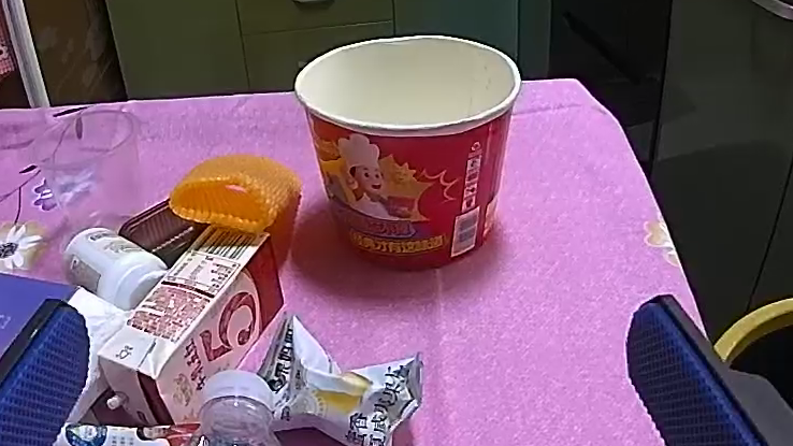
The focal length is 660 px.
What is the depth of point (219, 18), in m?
1.952
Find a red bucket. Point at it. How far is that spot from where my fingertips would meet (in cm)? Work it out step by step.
Where the fingertips would meet: at (353, 310), depth ≈ 12.9 cm
Red bucket: at (435, 89), depth ≈ 43.7 cm
Ahead = object depth - fingertip depth = 43.7 - 12.9 = 30.8 cm
Right of the fingertips ≈ 5.7 cm
Down from the fingertips ≈ -6.2 cm
Total distance = sqrt(ahead^2 + right^2 + down^2) = sqrt(30.8^2 + 5.7^2 + (-6.2)^2) = 31.9 cm
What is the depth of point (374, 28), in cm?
200.2
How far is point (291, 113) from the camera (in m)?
0.560
